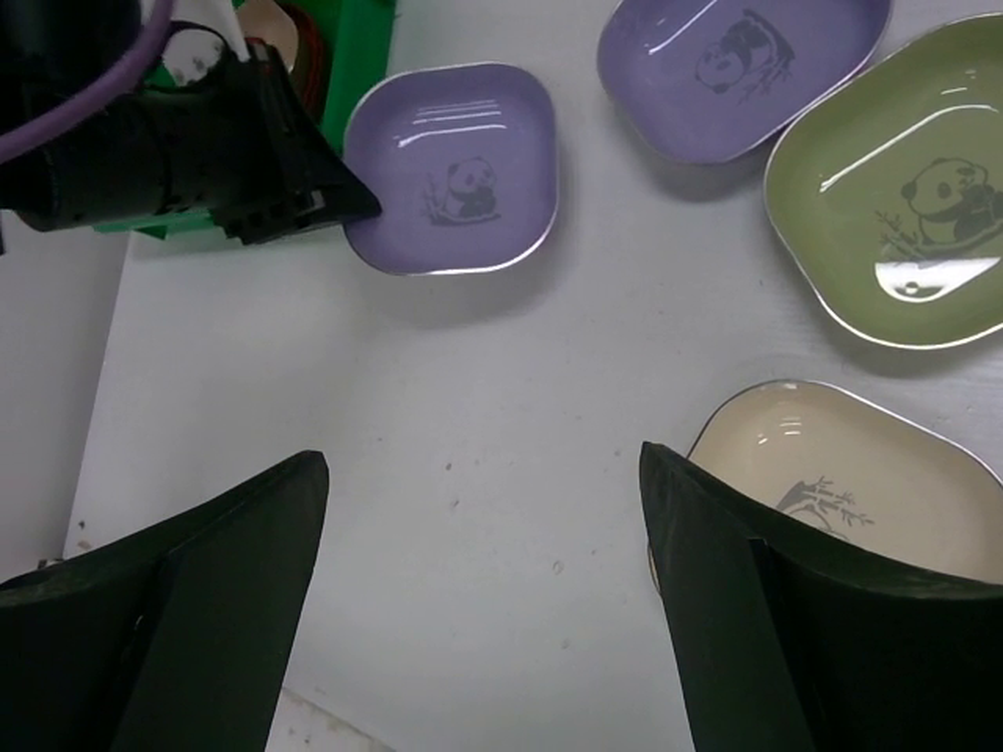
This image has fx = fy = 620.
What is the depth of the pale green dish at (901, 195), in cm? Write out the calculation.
Actual size: about 14.2 cm
Edge pixels: (883, 61), (883, 343)
Apparent size = 343 - 61 = 282 px
Distance = focal length * actual size / apparent size = 620 * 14.2 / 282 = 31.2 cm
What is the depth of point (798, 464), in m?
0.326
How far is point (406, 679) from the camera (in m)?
0.440
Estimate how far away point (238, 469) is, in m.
0.571
